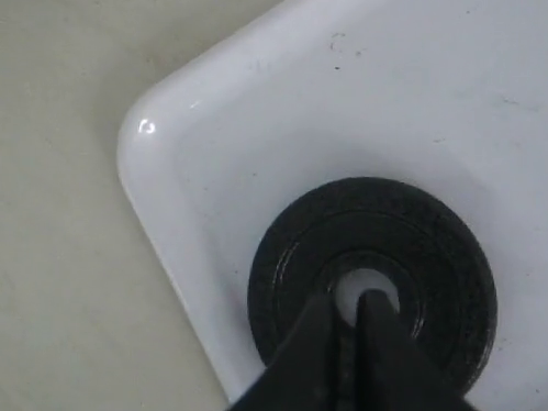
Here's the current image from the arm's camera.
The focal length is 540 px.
Query: For a straight-on approach to the white tray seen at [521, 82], what lateral and vertical repositioning does the gripper need first?
[a] left 0.07 m; up 0.04 m [b] right 0.07 m; up 0.04 m [c] right 0.07 m; down 0.04 m [d] left 0.07 m; down 0.04 m
Result: b
Query: What is the projected distance from the fingertips to the white tray along the approach direction?
[a] 0.07 m [b] 0.10 m
Result: b
